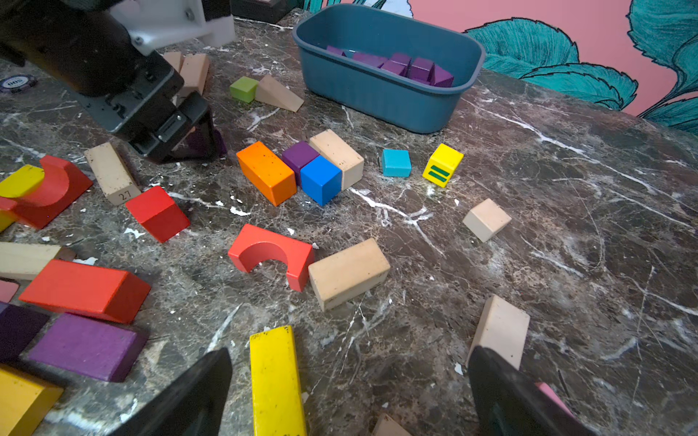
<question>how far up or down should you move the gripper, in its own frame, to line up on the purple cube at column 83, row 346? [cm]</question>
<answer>down: 5</answer>
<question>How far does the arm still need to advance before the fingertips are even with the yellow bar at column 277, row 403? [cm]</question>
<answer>3</answer>
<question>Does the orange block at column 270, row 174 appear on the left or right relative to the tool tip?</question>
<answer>left</answer>
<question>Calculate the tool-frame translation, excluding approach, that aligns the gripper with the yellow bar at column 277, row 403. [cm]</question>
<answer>left: 4; down: 8</answer>
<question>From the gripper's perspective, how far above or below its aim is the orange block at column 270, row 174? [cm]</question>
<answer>up: 2</answer>
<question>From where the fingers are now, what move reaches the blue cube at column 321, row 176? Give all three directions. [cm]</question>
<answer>left: 3; up: 2; forward: 17</answer>
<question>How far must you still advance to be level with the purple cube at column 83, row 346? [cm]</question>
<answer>5</answer>
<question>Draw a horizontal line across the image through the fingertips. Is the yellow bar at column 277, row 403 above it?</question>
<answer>no</answer>
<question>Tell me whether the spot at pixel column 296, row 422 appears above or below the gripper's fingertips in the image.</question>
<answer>below</answer>
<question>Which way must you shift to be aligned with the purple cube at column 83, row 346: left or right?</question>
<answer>left</answer>
